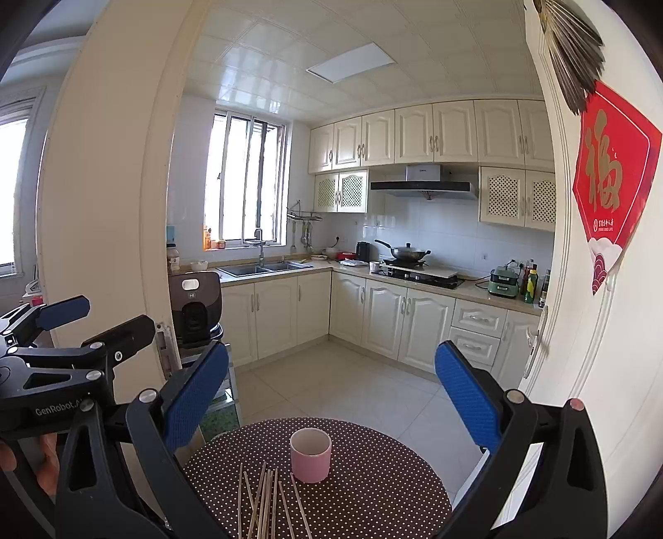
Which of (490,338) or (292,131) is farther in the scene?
(292,131)

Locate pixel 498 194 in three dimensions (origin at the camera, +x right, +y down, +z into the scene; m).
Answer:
(1.282, -0.575, 1.590)

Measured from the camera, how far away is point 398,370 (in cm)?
201.5

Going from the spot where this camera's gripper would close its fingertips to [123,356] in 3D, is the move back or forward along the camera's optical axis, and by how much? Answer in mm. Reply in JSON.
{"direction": "back", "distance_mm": 32}

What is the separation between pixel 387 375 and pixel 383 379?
0.07 m

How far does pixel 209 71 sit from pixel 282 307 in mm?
2049

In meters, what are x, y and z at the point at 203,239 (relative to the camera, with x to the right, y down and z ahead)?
(-1.119, -0.271, 2.044)

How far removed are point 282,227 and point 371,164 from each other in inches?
45.63

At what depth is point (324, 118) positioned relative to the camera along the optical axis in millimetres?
2474

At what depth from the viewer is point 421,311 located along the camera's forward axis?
74.13 inches

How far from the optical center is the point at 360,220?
9.387 ft

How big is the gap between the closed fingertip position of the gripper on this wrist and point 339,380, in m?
1.93

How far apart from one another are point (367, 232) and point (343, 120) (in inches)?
50.27

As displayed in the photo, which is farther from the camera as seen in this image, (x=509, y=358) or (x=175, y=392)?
(x=509, y=358)

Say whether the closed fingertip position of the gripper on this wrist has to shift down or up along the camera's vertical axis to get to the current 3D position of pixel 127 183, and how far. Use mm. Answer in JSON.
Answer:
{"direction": "up", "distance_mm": 195}

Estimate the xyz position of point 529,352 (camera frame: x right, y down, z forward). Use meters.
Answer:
(1.356, 0.561, 1.281)

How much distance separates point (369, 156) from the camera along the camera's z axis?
224.3 cm

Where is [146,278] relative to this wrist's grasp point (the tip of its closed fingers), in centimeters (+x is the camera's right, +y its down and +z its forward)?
(-36.5, -2.0, 27.9)

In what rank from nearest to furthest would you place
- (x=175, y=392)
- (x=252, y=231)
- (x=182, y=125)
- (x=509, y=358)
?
(x=175, y=392) → (x=509, y=358) → (x=182, y=125) → (x=252, y=231)

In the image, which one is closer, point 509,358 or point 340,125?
point 509,358

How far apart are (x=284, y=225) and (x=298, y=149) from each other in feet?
2.94

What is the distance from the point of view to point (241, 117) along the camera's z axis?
7.128ft

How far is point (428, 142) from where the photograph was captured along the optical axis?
1.82 meters

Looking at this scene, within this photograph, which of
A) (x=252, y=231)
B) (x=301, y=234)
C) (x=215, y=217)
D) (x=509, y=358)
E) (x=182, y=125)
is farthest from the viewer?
(x=301, y=234)

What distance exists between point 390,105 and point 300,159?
3.912 feet

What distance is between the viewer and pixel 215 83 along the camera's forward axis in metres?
1.55

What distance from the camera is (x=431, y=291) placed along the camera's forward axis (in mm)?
1809
